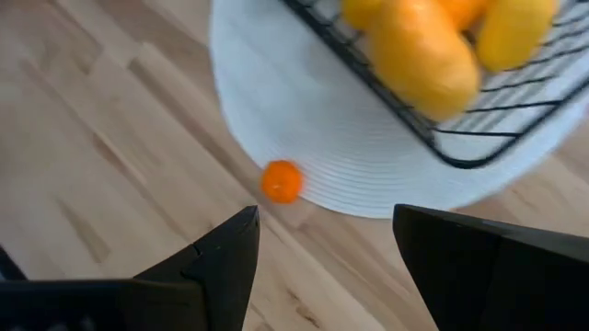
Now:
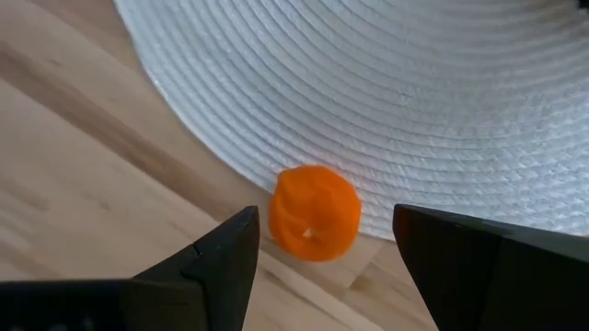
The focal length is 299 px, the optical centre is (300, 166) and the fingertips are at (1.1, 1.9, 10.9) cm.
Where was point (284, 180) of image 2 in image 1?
[271, 165]
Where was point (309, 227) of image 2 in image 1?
[276, 184]
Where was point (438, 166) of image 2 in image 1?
[346, 171]
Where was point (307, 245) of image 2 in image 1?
[274, 192]
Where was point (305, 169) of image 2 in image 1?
[281, 162]
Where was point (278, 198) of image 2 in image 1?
[265, 170]
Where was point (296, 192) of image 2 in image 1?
[275, 171]
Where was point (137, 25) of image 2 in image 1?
[222, 88]
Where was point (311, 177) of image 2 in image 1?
[281, 163]
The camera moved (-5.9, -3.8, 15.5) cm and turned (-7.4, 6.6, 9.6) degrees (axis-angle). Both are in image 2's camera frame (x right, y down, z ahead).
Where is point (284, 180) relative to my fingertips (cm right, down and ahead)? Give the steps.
In image 1: (271, 165)
Lens distortion: small
Without the rotation = (271, 165) rotated by (7.4, -6.6, -9.6) degrees = (232, 134)
Parallax in x = 232 - 284 = -52 px
Pixels from centre = 232 - 300 = -68 px
Depth = (focal length × move right - pixels from centre × move ahead) / parallax = (299 × (-5.9) - (-68) × 15.5) / (-52) = (-1764.1 - (-1054)) / (-52) = -710.1 / (-52) = 13.7 cm
Right of the camera = (x - centre x) × depth / focal length = (284 - 300) × 13.7 / 299 = -0.7 cm
Down from the camera = (y - centre y) × depth / focal length = (180 - 166) × 13.7 / 299 = 0.6 cm
From the fingertips = (right, down, depth) - fingertips = (-0.7, 0.6, 13.7) - (1.1, 1.9, 10.9) = (-1.8, -1.3, 2.8) cm
Between the fingers? no
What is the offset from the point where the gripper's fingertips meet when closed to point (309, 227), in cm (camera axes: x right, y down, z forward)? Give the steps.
In image 1: (276, 184)
Lens distortion: small
Without the rotation = (276, 184) rotated by (7.4, -6.6, -9.6) degrees = (241, 152)
Parallax in y = 152 - 227 = -75 px
Pixels from centre = 152 - 166 = -14 px
Depth = (focal length × move down - pixels from centre × move ahead) / parallax = (299 × (-3.8) - (-14) × 15.5) / (-75) = (-1136.2 - (-217)) / (-75) = -919.2 / (-75) = 12.3 cm
Right of the camera = (x - centre x) × depth / focal length = (309 - 300) × 12.3 / 299 = 0.4 cm
Down from the camera = (y - centre y) × depth / focal length = (227 - 166) × 12.3 / 299 = 2.5 cm
From the fingertips = (right, down, depth) - fingertips = (0.4, 2.5, 12.3) - (1.1, 1.9, 10.9) = (-0.7, 0.6, 1.4) cm
Between the fingers? maybe
